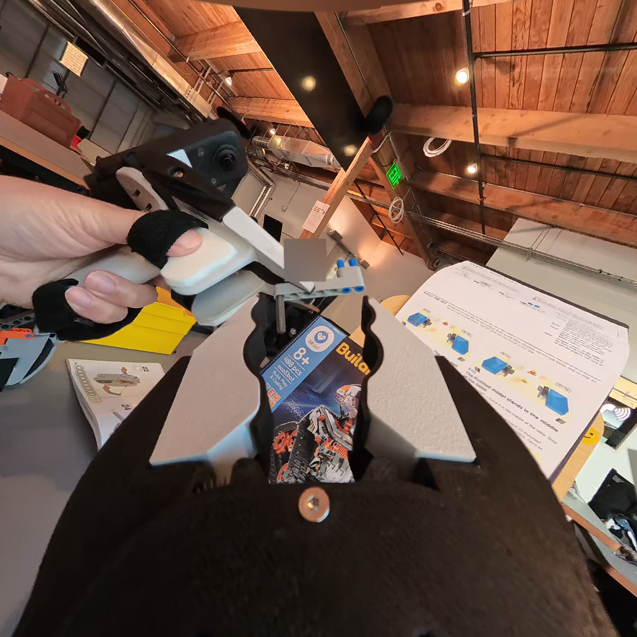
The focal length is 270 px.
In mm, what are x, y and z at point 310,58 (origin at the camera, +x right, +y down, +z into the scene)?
(-76, -2523, 2594)

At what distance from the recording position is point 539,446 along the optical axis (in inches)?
13.24

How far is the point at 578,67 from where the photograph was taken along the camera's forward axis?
2.100 m

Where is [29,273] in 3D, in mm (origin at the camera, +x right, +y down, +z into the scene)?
(-162, -25, 150)

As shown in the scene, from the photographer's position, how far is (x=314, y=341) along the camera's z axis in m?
0.417

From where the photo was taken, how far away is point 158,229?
13.6cm

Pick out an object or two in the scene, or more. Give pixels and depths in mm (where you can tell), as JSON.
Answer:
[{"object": "beam", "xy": [330, 288]}, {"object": "grey axle", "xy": [281, 315], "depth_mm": 153}, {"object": "open instruction booklet", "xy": [110, 389], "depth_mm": 349}, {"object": "part-built orange-grey model", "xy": [14, 344], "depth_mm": 259}, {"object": "upright instruction board", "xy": [517, 362], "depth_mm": 387}]

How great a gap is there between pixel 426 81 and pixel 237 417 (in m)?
4.135

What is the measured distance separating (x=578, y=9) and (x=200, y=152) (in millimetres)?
3157

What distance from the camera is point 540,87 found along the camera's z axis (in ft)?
7.787

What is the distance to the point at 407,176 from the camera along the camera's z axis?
4.495m

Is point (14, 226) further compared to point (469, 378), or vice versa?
point (469, 378)

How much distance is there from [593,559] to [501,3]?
3.502 m

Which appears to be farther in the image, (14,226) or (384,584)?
(14,226)

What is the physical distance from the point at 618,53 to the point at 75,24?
7.370 m

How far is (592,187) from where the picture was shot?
116.44 inches

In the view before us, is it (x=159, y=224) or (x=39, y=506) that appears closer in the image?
(x=159, y=224)

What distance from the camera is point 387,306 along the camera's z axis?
1.656ft
